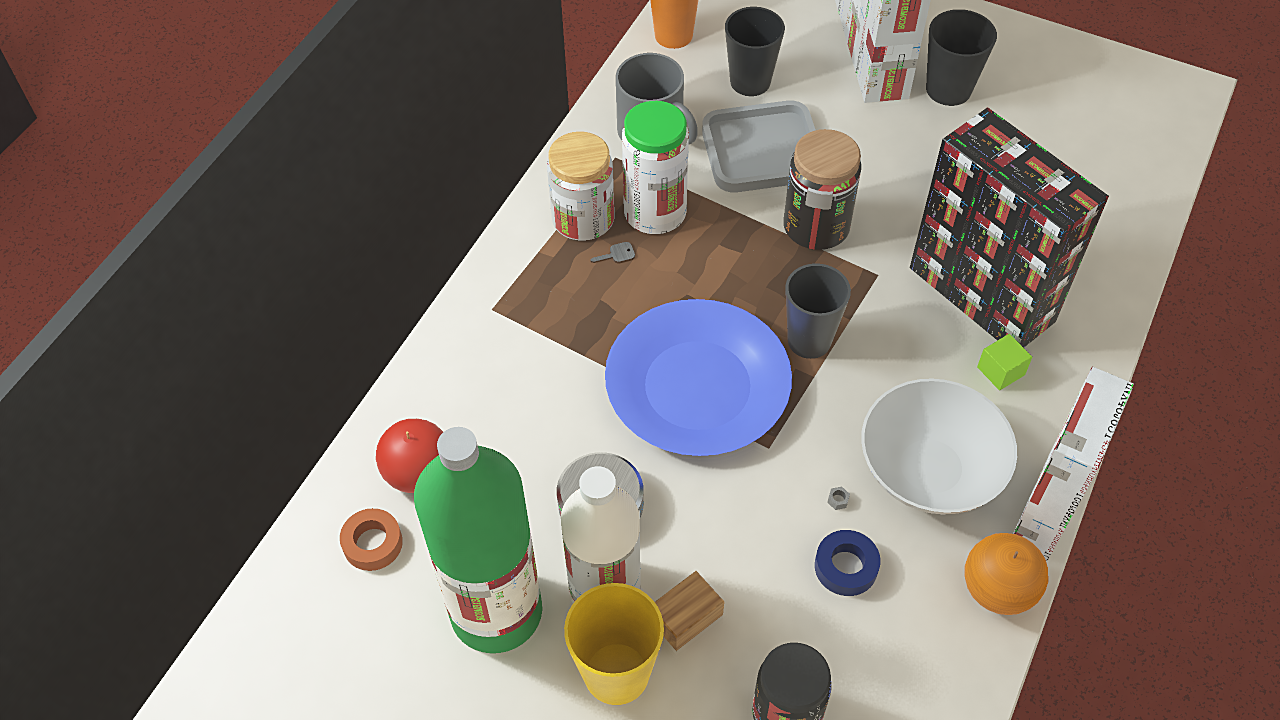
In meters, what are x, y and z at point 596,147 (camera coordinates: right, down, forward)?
(-0.047, -0.229, 1.470)

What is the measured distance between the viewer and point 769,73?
64.51 inches

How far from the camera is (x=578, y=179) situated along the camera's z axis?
4.766 ft

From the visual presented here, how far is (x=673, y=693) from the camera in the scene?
1.247m

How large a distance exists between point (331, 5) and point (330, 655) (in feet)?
7.136

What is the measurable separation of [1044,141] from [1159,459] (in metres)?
1.026

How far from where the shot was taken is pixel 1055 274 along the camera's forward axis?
4.439ft

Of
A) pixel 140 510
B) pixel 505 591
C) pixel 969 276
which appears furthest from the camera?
pixel 140 510

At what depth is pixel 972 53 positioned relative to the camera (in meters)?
1.644

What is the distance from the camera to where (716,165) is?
158.2 cm

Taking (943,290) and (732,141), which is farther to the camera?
(732,141)

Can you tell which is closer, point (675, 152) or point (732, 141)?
point (675, 152)

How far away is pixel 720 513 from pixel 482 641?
0.877 feet

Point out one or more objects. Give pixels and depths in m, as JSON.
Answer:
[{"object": "jar", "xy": [822, 189], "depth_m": 1.442}]

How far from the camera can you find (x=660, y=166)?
1445 millimetres

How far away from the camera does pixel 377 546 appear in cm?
133.1

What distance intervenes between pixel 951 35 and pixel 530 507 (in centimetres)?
77.5

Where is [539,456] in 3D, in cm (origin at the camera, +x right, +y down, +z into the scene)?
(-10.2, 9.8, 138.6)
